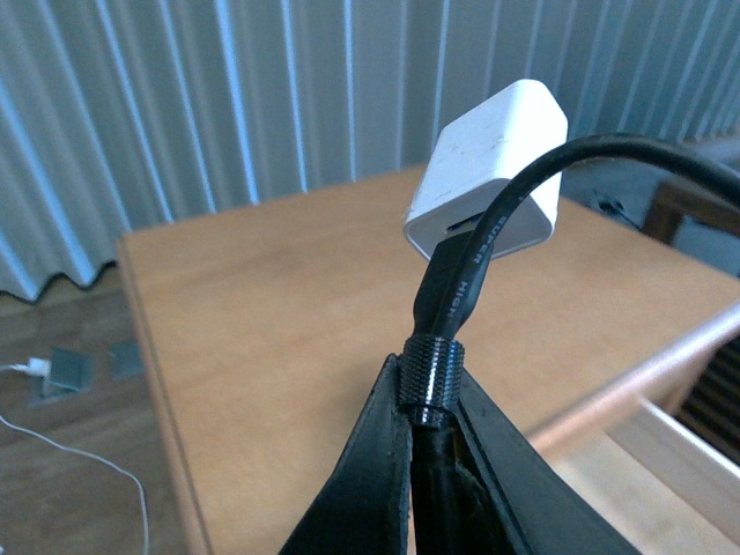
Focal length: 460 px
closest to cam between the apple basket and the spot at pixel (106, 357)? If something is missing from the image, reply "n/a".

n/a

Can you tell if the charger is more than 10 inches away from the camera? If something is missing from the image, reply "n/a".

No

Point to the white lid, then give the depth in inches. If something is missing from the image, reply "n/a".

n/a

